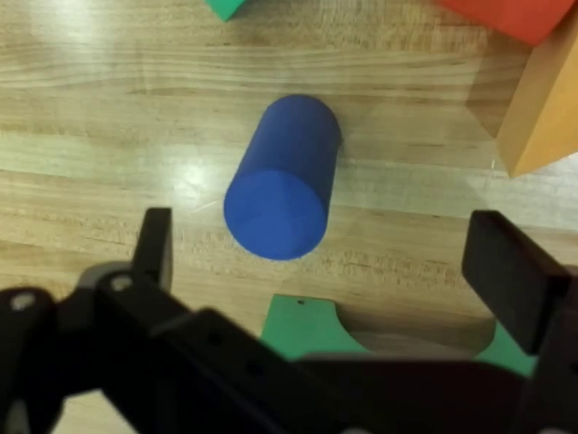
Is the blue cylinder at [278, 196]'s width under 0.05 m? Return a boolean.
True
